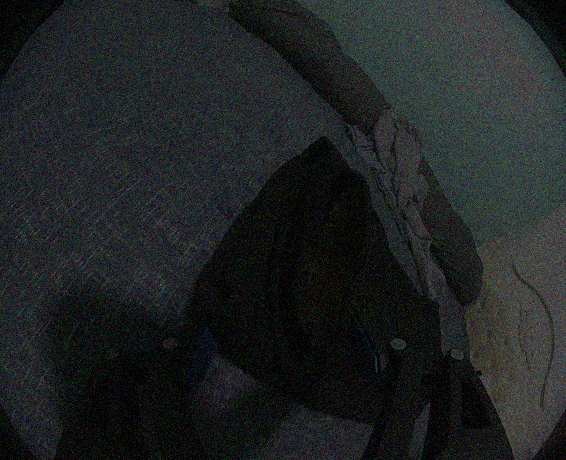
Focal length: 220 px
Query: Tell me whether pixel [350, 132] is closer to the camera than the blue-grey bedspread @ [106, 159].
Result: nope
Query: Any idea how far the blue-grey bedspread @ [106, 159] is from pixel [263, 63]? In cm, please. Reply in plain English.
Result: It comes to 46.5 centimeters.
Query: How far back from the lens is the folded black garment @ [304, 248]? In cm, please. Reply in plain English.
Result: Approximately 12.2 centimeters.
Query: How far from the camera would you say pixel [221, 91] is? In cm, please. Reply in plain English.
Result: Estimated at 21.5 centimeters.
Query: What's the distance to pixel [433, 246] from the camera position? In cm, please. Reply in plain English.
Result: Roughly 78.3 centimeters.
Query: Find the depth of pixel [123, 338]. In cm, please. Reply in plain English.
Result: 7.4 centimeters from the camera.
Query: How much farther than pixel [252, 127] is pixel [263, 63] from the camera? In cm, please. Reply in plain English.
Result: By about 15.6 centimeters.
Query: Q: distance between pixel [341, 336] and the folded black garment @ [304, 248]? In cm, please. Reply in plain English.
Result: It comes to 5.2 centimeters.
